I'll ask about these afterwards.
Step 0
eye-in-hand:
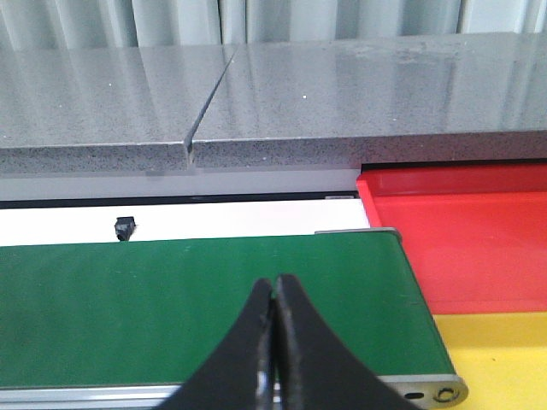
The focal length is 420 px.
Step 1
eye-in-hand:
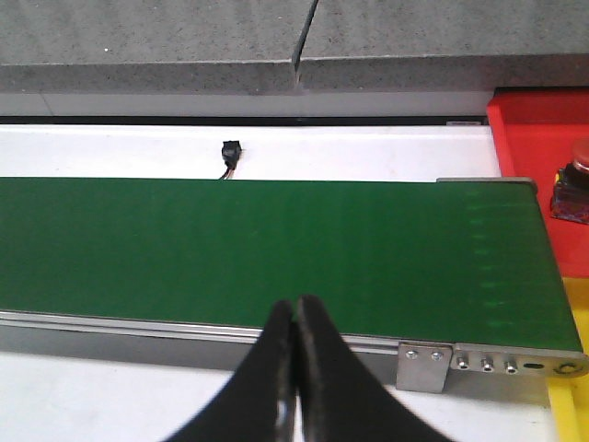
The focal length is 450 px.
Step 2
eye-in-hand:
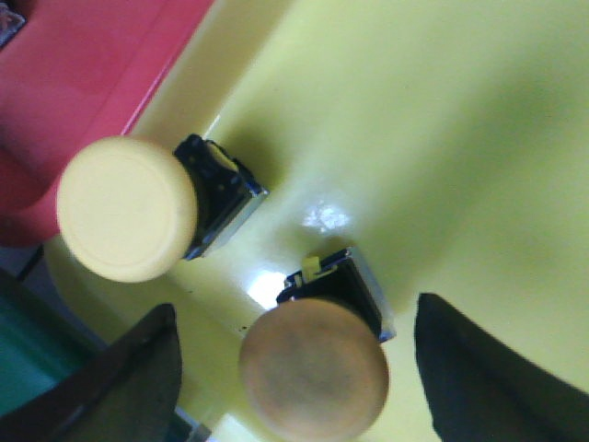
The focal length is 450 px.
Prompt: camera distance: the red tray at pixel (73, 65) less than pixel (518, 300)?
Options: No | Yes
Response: No

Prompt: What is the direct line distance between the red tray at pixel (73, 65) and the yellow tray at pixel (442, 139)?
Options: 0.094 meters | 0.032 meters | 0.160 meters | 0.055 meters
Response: 0.160 meters

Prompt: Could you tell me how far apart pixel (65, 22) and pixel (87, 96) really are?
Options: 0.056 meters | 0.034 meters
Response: 0.034 meters

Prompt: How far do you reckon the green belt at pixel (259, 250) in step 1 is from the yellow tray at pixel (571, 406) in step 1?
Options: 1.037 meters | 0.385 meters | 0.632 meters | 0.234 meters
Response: 0.234 meters

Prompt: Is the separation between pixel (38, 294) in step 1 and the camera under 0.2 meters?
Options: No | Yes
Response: No

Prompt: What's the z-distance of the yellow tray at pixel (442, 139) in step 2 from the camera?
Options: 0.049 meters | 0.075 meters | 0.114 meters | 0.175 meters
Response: 0.175 meters

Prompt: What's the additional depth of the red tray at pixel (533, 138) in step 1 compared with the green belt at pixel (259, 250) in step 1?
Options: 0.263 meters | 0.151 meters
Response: 0.151 meters

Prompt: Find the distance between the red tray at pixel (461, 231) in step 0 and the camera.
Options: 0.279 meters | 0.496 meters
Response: 0.496 meters

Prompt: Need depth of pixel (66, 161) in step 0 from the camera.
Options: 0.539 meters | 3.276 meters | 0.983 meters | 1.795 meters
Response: 0.539 meters

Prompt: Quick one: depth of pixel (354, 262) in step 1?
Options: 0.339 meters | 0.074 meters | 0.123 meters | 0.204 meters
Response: 0.339 meters

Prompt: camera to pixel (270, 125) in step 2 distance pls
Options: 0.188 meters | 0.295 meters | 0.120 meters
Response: 0.188 meters

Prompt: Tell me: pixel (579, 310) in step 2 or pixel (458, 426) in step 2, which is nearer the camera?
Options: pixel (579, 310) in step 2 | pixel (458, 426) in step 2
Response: pixel (458, 426) in step 2

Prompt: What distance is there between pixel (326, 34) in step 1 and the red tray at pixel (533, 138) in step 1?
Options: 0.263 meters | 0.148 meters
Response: 0.263 meters

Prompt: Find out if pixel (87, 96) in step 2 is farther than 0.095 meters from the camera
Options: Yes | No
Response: Yes

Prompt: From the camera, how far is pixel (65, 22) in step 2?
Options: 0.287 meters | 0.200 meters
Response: 0.200 meters

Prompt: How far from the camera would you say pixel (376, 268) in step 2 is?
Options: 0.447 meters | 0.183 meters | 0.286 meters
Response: 0.183 meters

